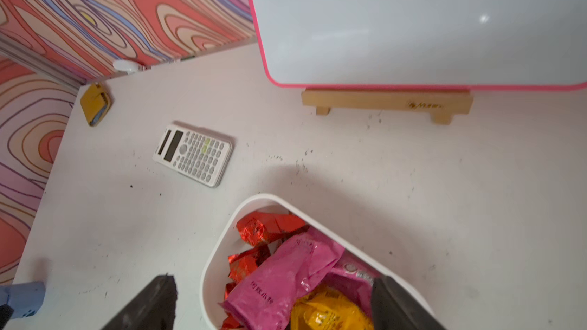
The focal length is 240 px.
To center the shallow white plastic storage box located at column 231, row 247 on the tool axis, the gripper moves 6.9 cm left and 16.4 cm down.
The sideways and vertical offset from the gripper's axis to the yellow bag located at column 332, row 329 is 4.7 cm right and 14.0 cm down.
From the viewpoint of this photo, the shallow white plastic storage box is 32.7 cm away.
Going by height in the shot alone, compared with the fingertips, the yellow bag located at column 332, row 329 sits lower.
